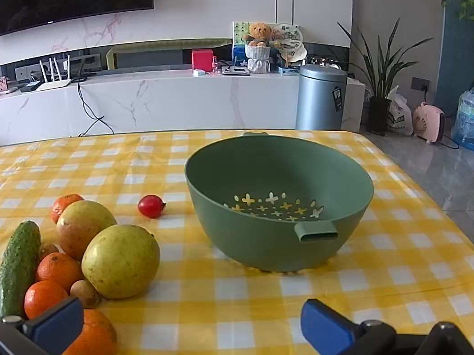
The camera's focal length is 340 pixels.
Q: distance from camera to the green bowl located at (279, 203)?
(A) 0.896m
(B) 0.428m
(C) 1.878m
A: B
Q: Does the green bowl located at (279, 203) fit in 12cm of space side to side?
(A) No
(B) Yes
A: A
